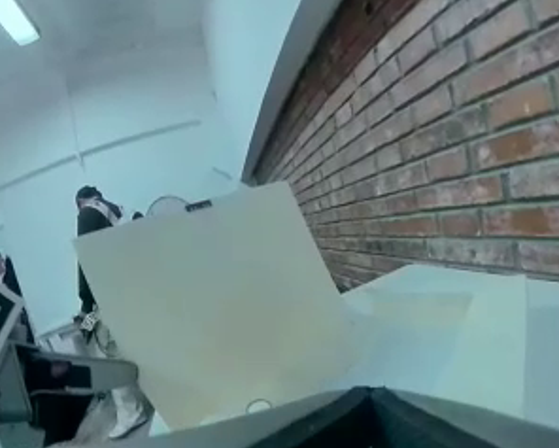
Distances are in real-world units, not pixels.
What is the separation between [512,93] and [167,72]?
3261 millimetres

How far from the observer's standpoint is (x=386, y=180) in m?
0.695

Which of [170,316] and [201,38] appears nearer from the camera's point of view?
[170,316]

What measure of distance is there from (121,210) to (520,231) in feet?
7.398

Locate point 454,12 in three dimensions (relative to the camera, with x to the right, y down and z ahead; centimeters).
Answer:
(26.0, -36.5, 35.4)

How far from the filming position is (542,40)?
230 millimetres

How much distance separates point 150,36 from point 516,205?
3575mm

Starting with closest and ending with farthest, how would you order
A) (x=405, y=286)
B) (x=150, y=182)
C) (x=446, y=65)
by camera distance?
(x=446, y=65) → (x=405, y=286) → (x=150, y=182)

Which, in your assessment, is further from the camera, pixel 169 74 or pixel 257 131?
pixel 169 74

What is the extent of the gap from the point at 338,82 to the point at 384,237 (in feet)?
1.592

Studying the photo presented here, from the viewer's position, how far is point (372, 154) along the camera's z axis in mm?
725

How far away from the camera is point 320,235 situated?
138.7 centimetres

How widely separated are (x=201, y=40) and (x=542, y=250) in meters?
3.525

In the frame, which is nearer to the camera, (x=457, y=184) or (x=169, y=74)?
(x=457, y=184)

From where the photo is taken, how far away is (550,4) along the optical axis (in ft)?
0.663

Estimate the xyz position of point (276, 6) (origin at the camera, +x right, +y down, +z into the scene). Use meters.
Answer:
(-0.044, -0.617, 0.733)

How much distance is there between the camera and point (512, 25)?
0.869 feet

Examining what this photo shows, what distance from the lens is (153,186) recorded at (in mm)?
2834

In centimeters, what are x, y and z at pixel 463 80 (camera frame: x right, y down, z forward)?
(28.9, -25.1, 38.2)

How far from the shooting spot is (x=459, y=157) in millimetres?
437

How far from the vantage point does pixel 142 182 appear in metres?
2.816

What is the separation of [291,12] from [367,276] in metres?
0.853

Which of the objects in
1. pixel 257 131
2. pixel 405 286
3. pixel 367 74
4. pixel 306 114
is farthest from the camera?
pixel 257 131
